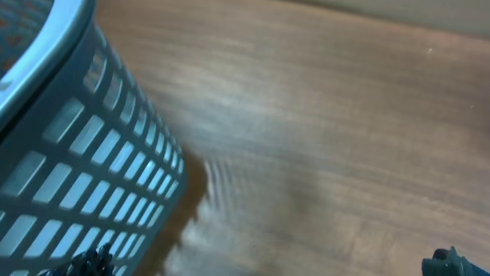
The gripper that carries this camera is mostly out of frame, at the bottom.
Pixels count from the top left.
Left/right offset of the grey basket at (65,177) with respect to the end effector? In centimetres, please.
=> left: 12.9
Give the depth of the grey basket relative to the camera. In centimetres, please. Digits only.
=> 20.7
